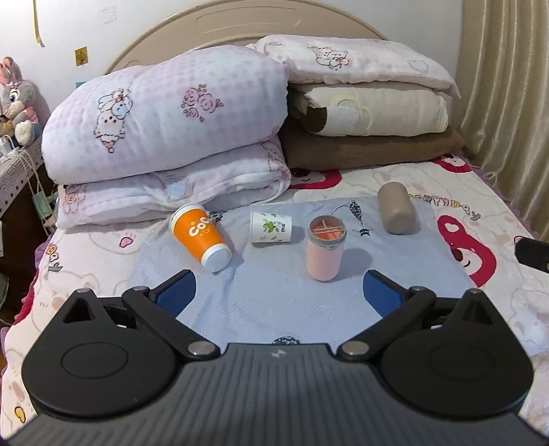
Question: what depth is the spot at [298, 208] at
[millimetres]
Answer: 615 millimetres or so.

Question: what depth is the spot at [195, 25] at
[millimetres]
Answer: 746 millimetres or so.

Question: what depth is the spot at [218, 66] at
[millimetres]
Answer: 483 millimetres or so.

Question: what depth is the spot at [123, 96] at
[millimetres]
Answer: 463 millimetres or so.

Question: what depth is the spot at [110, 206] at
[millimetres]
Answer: 542 millimetres or so.

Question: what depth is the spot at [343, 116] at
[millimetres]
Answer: 629 millimetres or so.

